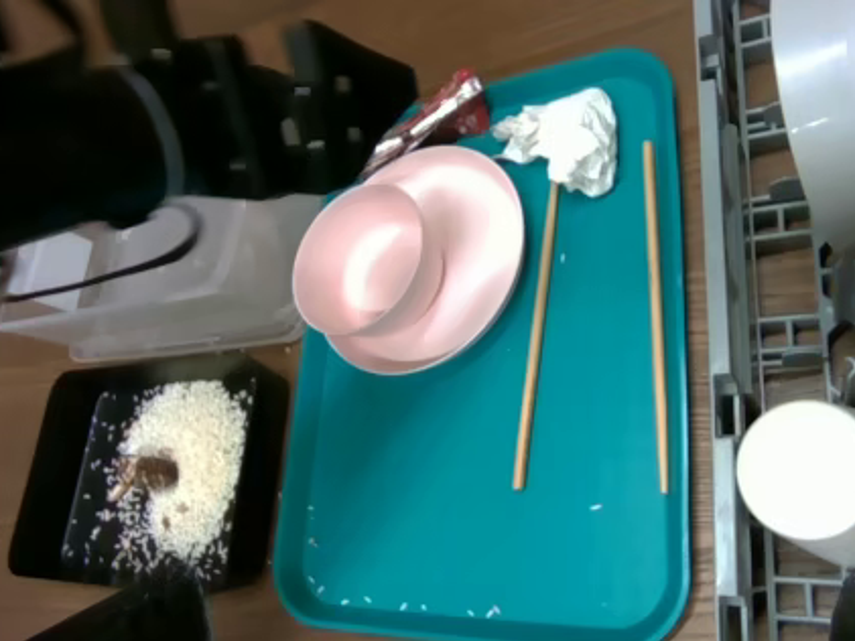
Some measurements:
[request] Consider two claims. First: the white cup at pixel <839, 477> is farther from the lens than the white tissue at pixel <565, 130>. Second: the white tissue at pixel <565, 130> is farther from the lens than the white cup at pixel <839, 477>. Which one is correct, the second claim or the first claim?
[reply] the second claim
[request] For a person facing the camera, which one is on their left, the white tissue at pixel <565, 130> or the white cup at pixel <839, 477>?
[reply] the white cup
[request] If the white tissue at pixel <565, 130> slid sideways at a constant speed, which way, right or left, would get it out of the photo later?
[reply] left
